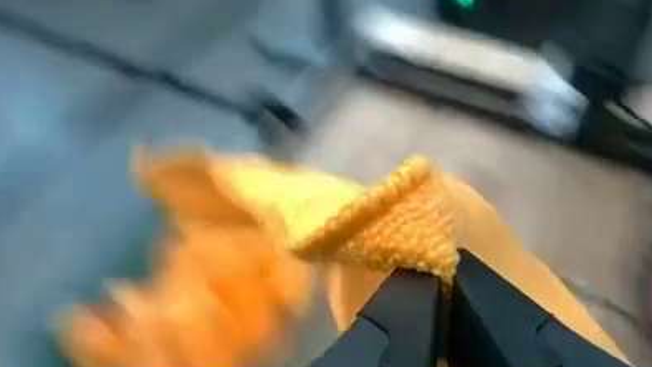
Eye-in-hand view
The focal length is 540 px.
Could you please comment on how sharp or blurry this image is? Most of the image is strongly blurred, with only the area near the gripper's tips fairly clear.
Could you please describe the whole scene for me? Dark gripper fingers are pinching a textured orange-yellow cloth, which spreads out on both sides of the grip. Behind it, the background is heavily blurred, with a bluish-grey area on the left, a beige area on the right and a dark cable-like line at the upper left. Some dark and pale objects at the upper right are too blurred to identify.
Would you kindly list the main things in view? Orange-yellow cloth, dark gripper fingers, blurry dark cable, blurred background objects
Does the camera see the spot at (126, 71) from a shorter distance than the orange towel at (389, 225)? no
